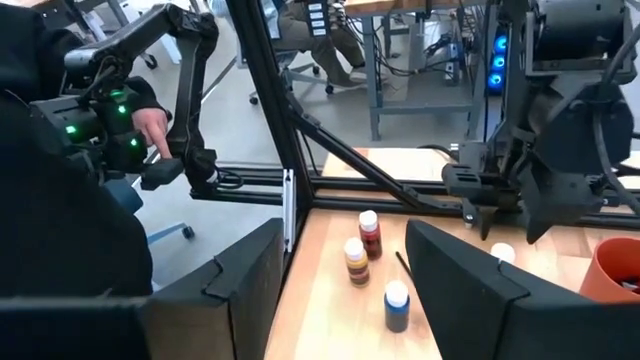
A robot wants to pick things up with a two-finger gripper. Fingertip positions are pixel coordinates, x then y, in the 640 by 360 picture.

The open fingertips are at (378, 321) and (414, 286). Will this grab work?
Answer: Yes

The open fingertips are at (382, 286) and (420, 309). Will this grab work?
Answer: Yes

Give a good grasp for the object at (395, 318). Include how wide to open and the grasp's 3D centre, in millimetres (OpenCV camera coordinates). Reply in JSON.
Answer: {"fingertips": [[377, 303], [417, 303]], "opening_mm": 52, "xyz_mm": [104, 167, 429]}

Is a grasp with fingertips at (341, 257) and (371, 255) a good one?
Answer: Yes

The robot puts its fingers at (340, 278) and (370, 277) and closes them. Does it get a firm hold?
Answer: No

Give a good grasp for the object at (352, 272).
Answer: [[339, 261], [373, 254]]

